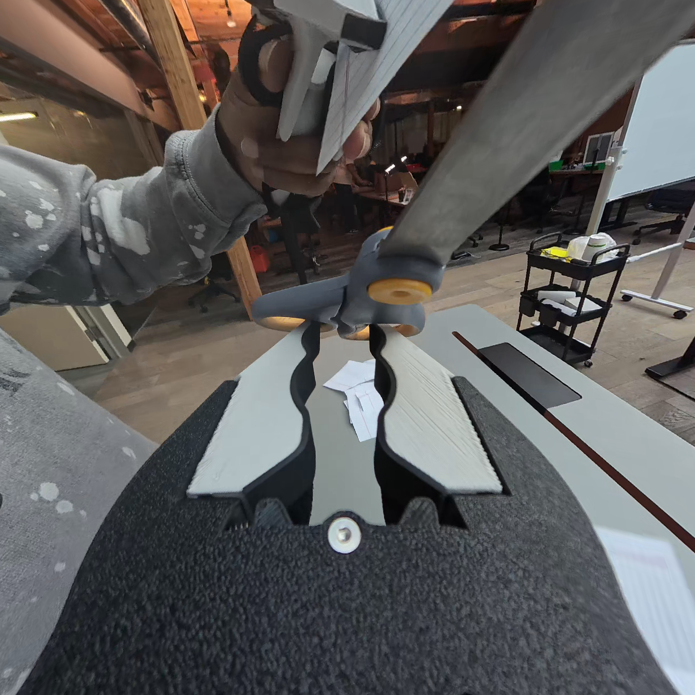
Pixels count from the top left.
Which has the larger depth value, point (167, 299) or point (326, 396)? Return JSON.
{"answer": "point (167, 299)"}
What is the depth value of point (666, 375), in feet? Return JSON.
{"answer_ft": 5.3}
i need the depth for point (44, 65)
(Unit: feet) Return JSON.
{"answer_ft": 9.0}
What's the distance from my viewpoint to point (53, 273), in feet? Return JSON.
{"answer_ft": 0.9}
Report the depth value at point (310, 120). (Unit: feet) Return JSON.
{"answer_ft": 0.6}
